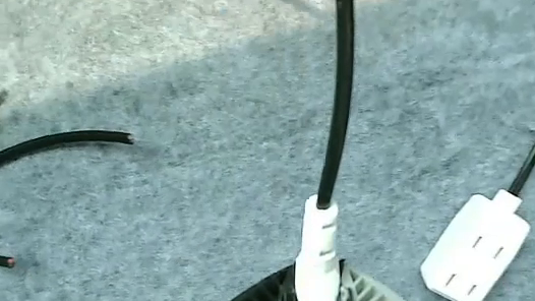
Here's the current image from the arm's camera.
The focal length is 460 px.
<question>Any idea how wide the white connector located at 482,240 is?</question>
<answer>About 3.3 cm</answer>
<question>how long is the white connector located at 482,240 actually, not in the image</question>
<answer>About 5.7 cm</answer>
<question>Depth estimate for the white connector located at 482,240, please.</question>
<answer>About 21.0 cm</answer>
